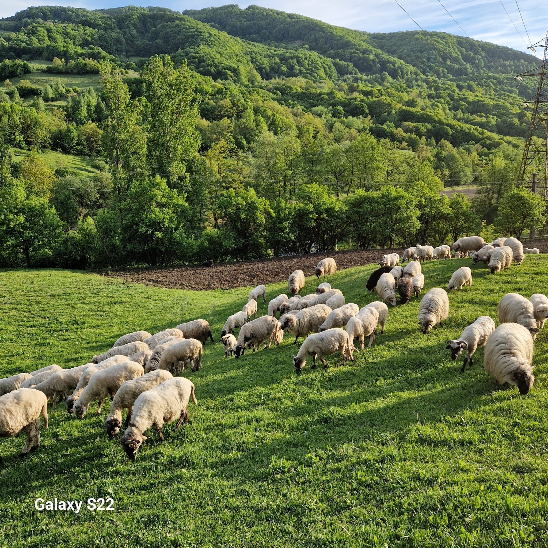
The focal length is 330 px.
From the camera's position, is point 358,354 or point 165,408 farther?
point 358,354

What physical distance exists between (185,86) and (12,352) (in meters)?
42.2

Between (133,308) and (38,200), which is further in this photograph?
(38,200)

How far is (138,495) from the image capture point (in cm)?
618

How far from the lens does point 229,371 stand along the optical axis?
39.8ft

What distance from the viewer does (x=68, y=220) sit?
62.9 m

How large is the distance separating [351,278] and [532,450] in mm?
17898

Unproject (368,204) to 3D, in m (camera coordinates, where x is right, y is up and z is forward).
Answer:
(11.93, 8.88, 42.44)

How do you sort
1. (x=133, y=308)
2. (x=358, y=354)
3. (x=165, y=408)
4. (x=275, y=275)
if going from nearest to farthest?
(x=165, y=408) < (x=358, y=354) < (x=133, y=308) < (x=275, y=275)

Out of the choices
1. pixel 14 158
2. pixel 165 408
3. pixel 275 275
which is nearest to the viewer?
pixel 165 408

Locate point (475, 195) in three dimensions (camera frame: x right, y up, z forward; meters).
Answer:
(44.18, 17.27, 73.31)

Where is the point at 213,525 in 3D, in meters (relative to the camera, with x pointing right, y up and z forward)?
(-0.94, -3.94, 5.23)

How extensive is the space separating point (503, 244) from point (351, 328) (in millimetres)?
14564

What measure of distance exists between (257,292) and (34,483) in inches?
593

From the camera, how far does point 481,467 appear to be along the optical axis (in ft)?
18.0

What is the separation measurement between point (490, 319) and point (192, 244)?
31.6 metres

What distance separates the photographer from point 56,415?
34.1 ft

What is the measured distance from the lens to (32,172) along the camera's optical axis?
2537 inches

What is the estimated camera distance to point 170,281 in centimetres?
2928

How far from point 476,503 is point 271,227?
38608mm

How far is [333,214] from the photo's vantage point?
42.6m

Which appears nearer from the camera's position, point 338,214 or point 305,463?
point 305,463

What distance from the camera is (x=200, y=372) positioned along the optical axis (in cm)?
1284
